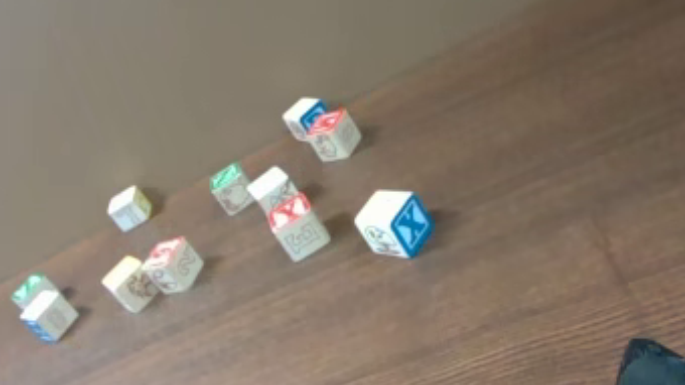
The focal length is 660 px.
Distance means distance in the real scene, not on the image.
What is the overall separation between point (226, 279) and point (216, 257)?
3.8 cm

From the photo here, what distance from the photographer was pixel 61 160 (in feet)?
2.22

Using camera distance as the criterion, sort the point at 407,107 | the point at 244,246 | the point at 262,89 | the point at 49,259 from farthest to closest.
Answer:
the point at 49,259 → the point at 262,89 → the point at 407,107 → the point at 244,246

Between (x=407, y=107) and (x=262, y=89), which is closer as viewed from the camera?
(x=407, y=107)

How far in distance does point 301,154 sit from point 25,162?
306 mm

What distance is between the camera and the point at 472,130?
0.49m

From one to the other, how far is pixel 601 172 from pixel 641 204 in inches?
1.53

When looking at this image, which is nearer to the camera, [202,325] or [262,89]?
[202,325]

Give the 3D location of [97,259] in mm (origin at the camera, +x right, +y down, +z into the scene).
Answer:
(-249, 67, 657)

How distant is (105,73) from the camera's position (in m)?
0.63

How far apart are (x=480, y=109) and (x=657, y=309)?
240 millimetres

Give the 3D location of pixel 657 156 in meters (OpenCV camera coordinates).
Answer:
(0.175, -0.021, 0.375)

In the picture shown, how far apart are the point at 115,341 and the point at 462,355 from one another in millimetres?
300

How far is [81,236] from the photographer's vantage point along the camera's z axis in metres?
0.72

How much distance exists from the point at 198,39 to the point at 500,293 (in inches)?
15.57

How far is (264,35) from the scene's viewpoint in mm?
615

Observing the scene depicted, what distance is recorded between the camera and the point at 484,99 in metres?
0.52

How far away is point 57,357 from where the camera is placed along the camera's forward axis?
53.9cm

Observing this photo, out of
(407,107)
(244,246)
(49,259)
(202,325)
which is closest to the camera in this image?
(202,325)

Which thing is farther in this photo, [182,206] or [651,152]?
[182,206]

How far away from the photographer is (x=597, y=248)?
0.34m

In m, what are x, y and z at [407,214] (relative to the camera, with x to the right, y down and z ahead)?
(0.040, 0.013, 0.410)

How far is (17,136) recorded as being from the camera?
0.66m
